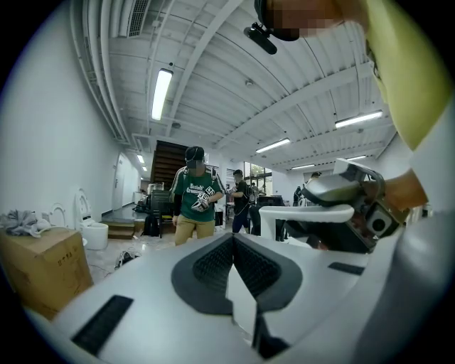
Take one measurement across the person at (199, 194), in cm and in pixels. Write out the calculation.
True size: about 57.8 cm
Opposite edges: (173, 196), (222, 194)
Apparent size = sqrt((222 - 173)^2 + (196 - 194)^2) = 49 px
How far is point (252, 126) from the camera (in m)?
2.41
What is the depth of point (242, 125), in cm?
252.4
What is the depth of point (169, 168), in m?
3.84
